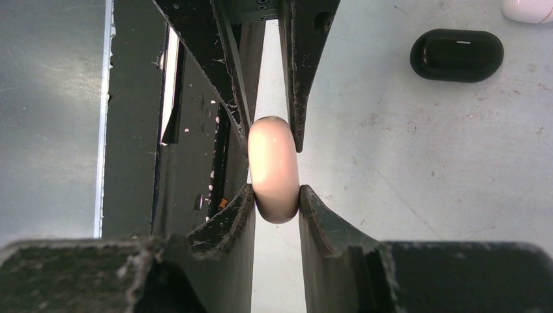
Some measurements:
The estimated width of the black pebble-shaped case is 39 millimeters.
